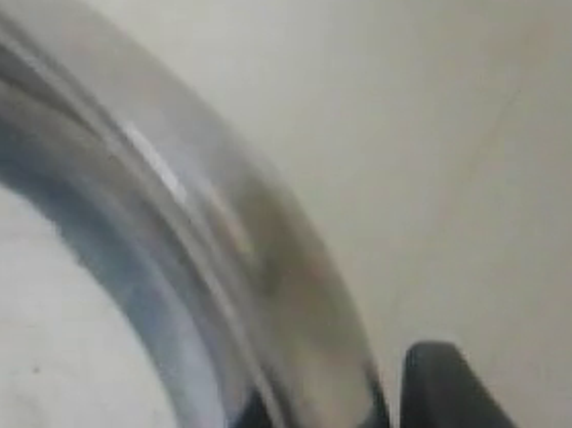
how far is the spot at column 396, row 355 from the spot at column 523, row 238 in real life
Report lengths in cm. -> Roughly 3 cm.
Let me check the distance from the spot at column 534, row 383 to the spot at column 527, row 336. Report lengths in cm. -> Roughly 1 cm.
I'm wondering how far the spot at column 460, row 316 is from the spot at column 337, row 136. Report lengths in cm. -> Roughly 4 cm.
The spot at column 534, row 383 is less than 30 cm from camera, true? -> Yes.
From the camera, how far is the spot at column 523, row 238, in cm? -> Roughly 18 cm.
